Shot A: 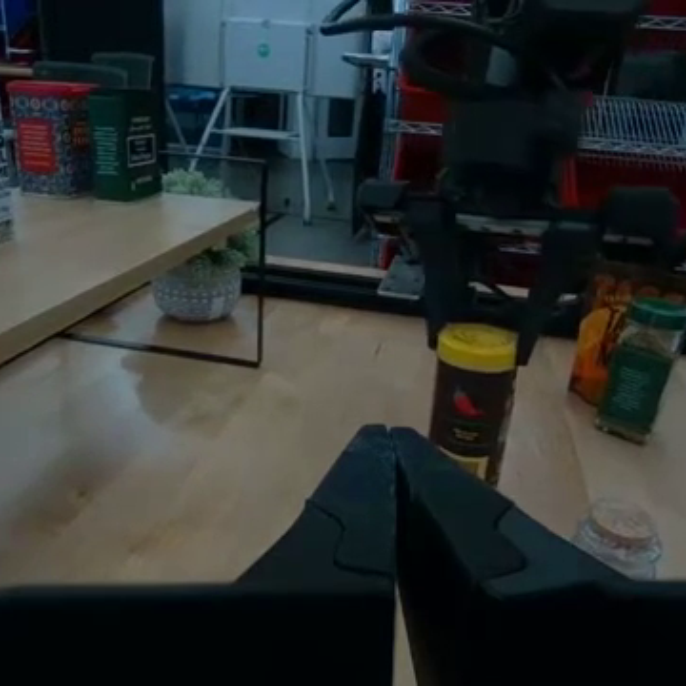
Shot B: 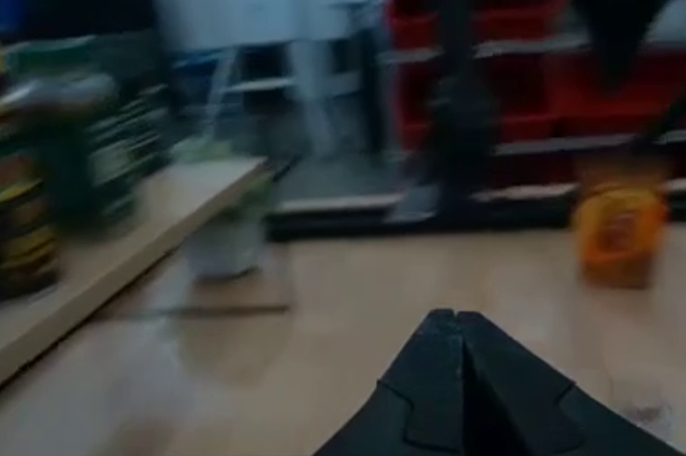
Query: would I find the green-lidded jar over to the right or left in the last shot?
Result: left
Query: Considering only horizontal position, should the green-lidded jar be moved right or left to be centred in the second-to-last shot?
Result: left
